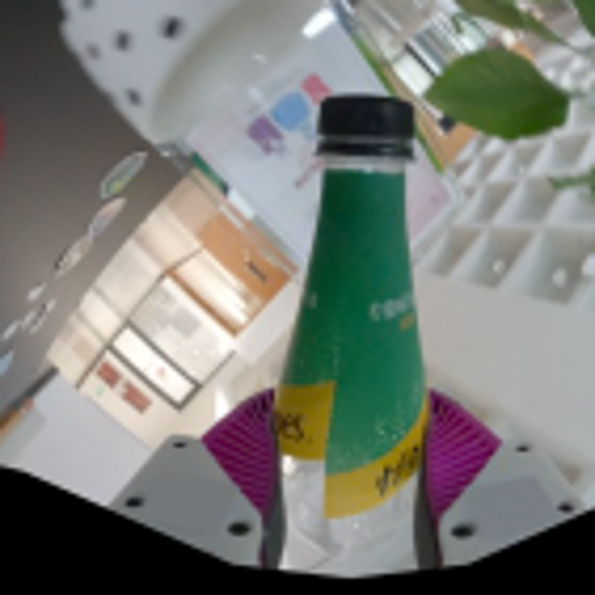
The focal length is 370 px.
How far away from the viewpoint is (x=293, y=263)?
431 millimetres

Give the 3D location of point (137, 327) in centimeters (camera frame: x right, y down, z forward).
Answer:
(-275.1, 57.5, 588.6)

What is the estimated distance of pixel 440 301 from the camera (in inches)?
162.28

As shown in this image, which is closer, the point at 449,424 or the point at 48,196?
the point at 449,424

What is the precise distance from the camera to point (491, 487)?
7.9 centimetres

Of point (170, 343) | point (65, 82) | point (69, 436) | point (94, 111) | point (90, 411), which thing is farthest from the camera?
point (170, 343)

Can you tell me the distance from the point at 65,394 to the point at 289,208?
3.380 meters

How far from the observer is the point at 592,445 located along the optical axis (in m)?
1.659

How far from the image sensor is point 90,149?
0.773 ft

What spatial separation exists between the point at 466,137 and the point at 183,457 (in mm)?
8556

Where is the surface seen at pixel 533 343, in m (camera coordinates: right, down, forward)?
(1.967, 0.464, 2.659)

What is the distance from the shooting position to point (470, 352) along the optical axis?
10.620ft

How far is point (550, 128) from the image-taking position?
17.23 inches

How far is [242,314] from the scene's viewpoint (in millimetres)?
7089

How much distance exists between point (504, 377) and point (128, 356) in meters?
5.544

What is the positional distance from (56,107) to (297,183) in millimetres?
273

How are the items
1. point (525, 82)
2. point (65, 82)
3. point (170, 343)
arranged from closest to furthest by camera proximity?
point (65, 82), point (525, 82), point (170, 343)

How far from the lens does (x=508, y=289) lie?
3.507 metres

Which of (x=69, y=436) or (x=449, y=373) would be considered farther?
(x=449, y=373)

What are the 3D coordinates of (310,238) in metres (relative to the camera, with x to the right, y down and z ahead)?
(0.014, -0.067, 0.421)

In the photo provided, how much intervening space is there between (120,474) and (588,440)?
351.2 centimetres

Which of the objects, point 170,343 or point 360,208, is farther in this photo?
point 170,343

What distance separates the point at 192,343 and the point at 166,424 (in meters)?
1.559
